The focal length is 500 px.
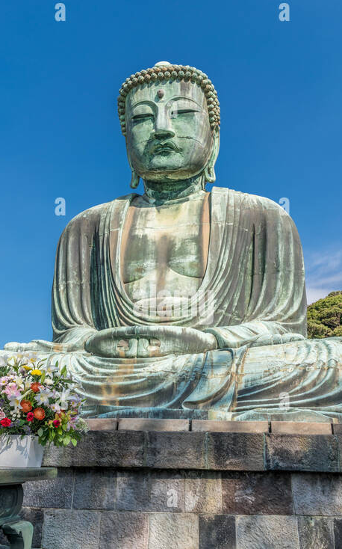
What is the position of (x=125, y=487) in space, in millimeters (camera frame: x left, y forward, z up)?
(351, 3693, -1643)

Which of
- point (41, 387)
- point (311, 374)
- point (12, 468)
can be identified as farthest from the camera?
point (311, 374)

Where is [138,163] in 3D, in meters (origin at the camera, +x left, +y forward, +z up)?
(0.48, 7.65, 1.60)

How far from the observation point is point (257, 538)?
345 centimetres

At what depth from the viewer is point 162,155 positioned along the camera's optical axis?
7.46m

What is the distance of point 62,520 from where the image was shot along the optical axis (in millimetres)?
3656

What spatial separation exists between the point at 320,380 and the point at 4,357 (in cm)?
332

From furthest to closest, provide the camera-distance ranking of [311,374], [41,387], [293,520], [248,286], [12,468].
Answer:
[248,286], [311,374], [293,520], [41,387], [12,468]

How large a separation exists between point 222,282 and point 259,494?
3.40 meters

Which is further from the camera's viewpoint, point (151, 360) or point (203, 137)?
point (203, 137)

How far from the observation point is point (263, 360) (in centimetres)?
492

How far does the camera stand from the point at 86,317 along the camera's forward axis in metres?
6.97

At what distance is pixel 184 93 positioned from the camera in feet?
24.9

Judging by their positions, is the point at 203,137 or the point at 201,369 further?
the point at 203,137

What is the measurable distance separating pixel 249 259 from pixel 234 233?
0.41 meters

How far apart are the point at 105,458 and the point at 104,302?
3.29m

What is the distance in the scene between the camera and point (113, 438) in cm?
377

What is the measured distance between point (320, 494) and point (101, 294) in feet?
13.7

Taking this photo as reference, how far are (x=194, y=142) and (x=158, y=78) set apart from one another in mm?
1043

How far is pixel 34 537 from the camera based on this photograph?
3.63 meters

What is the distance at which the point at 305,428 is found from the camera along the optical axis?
13.4 ft

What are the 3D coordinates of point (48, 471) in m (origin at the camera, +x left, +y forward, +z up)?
(0.67, 2.62, -1.07)

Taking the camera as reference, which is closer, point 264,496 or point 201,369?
point 264,496
